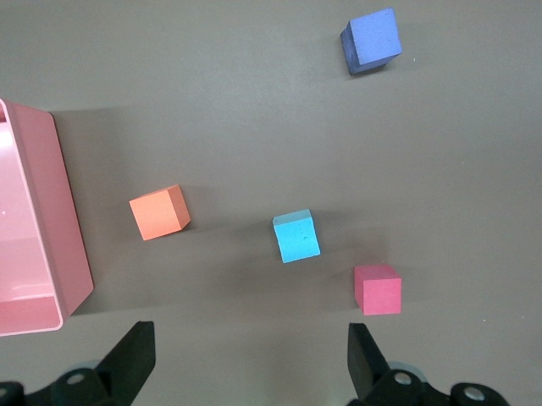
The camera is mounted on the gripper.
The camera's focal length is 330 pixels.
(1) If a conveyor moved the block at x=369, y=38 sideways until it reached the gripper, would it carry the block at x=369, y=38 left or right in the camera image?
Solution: left
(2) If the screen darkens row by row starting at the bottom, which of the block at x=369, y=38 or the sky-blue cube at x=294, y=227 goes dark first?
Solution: the sky-blue cube
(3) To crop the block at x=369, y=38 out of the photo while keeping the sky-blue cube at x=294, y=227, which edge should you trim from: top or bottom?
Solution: top
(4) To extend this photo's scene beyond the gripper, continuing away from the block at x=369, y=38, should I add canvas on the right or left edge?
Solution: left
